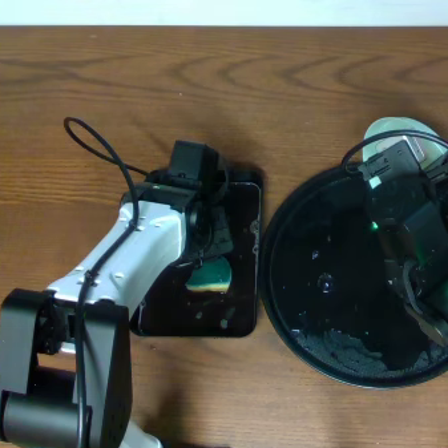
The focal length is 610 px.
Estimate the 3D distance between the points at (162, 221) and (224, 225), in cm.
22.9
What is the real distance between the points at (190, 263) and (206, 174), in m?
0.149
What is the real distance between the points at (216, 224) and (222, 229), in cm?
1.2
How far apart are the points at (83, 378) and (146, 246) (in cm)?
14.6
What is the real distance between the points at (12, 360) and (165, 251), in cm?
18.6
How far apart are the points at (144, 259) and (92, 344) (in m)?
0.117
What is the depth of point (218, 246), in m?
0.821
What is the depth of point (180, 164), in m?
0.712
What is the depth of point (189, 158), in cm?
71.2
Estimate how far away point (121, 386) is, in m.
0.479
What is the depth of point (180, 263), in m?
0.817
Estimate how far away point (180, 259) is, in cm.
81.8
